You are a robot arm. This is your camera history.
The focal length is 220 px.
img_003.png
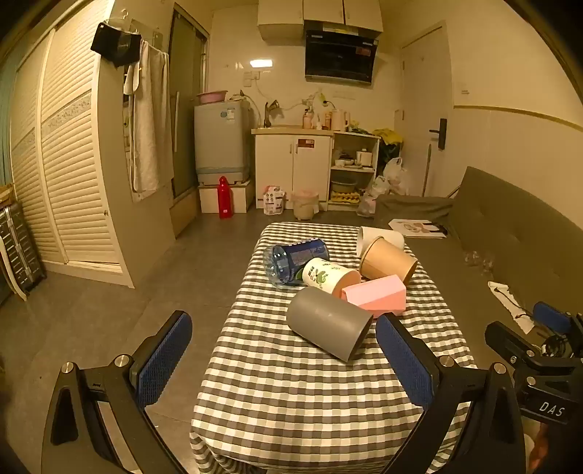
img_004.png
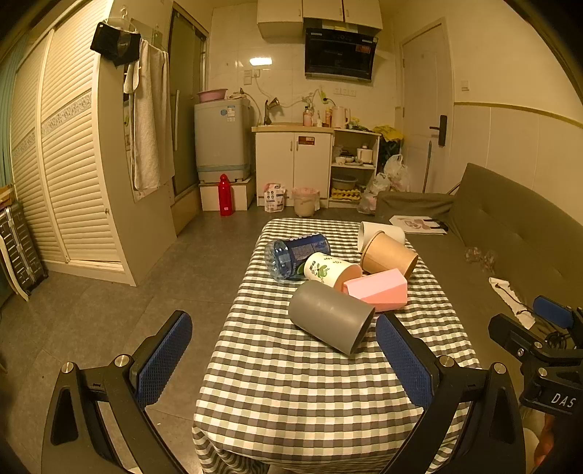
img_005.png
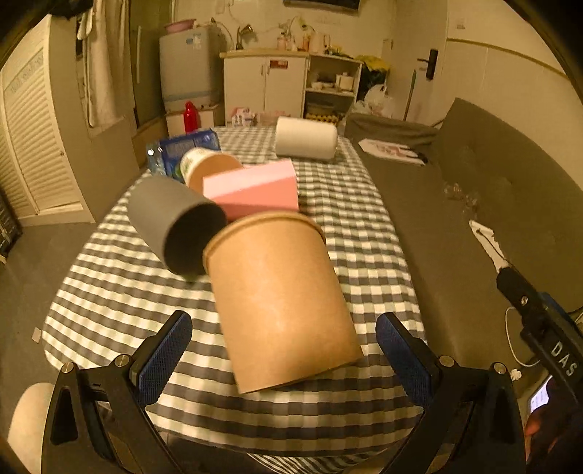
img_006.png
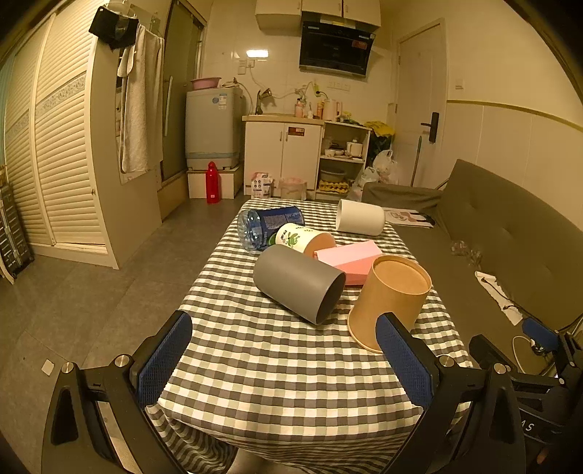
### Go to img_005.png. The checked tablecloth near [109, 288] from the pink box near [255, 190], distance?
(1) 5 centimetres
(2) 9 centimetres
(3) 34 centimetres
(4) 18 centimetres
(4) 18 centimetres

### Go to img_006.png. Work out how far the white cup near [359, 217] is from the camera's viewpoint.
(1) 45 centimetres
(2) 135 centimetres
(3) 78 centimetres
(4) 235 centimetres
(1) 45 centimetres

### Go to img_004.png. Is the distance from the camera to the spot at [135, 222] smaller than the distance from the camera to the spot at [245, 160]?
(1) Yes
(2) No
(1) Yes

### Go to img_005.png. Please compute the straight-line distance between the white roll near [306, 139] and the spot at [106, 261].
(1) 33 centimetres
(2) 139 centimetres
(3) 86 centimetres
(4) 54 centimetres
(1) 33 centimetres

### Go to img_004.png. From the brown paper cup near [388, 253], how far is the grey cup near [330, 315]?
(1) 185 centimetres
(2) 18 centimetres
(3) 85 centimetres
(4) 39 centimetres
(2) 18 centimetres

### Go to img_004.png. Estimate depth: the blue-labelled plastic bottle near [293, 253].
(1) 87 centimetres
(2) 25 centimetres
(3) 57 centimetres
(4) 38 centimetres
(4) 38 centimetres

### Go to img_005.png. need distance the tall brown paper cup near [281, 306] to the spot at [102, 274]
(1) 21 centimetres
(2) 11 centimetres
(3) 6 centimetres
(1) 21 centimetres

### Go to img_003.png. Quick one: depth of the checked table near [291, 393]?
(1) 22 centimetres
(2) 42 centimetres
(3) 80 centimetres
(1) 22 centimetres

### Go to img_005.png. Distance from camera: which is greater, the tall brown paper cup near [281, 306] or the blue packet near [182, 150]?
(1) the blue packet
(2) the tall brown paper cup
(1) the blue packet

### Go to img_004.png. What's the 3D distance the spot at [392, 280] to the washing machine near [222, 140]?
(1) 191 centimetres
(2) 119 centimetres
(1) 191 centimetres

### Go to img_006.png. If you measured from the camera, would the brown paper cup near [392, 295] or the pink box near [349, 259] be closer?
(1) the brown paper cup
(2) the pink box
(1) the brown paper cup

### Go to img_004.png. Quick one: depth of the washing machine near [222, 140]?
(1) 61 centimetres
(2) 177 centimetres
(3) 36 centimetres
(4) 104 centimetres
(2) 177 centimetres

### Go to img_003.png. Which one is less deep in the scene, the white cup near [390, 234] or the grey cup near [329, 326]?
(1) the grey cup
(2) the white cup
(1) the grey cup

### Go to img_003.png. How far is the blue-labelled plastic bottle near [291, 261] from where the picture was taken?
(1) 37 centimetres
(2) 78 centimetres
(1) 37 centimetres

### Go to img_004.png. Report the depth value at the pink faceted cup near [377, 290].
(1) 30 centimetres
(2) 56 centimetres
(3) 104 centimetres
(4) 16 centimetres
(1) 30 centimetres

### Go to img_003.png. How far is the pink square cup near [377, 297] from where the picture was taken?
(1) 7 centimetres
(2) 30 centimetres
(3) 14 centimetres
(2) 30 centimetres

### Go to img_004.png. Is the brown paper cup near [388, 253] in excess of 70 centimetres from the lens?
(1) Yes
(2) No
(2) No

